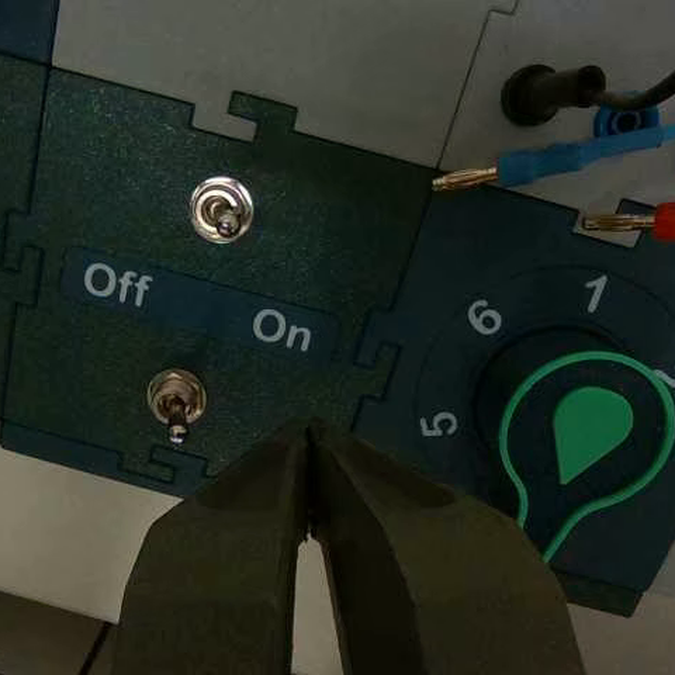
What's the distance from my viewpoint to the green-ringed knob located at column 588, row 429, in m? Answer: 0.141
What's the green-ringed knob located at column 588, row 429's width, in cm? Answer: 4.1
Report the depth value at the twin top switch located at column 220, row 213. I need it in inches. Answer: 6.0
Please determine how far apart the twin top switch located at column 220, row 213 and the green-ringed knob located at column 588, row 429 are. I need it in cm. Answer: 10.4
